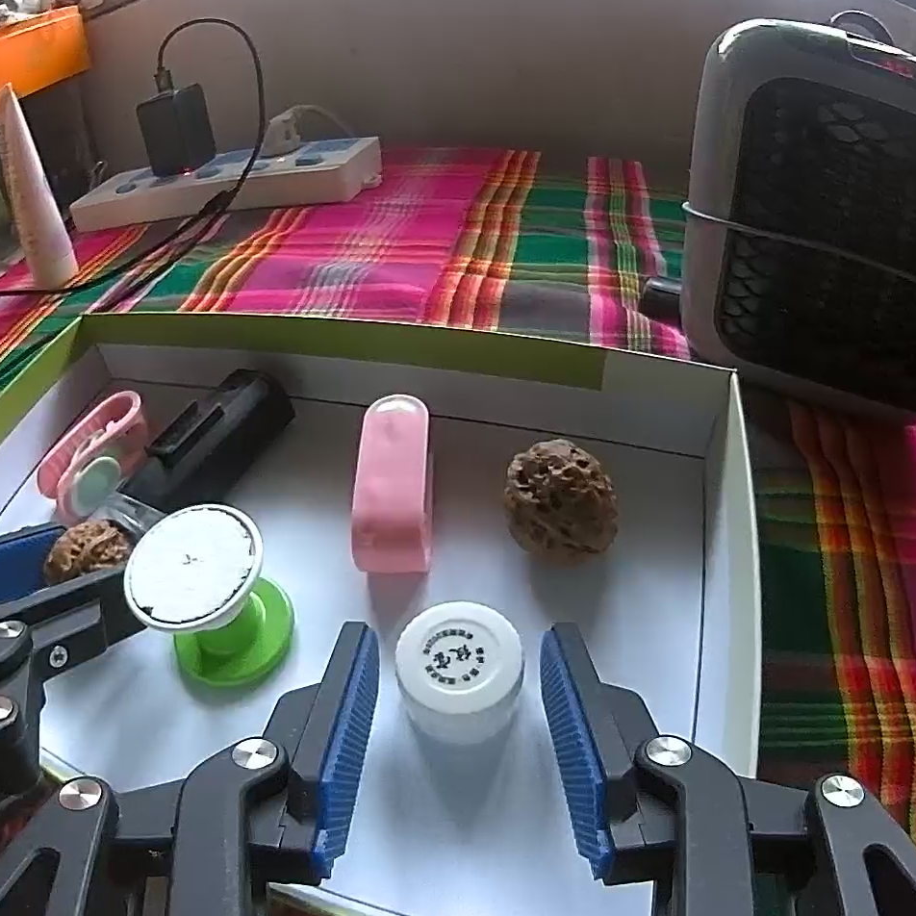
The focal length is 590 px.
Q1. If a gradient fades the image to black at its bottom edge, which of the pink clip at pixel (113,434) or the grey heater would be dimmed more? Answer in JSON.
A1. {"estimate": "the pink clip"}

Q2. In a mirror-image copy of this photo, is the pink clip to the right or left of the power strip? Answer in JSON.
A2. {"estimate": "right"}

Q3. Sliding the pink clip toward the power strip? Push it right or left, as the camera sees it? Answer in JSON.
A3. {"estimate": "right"}

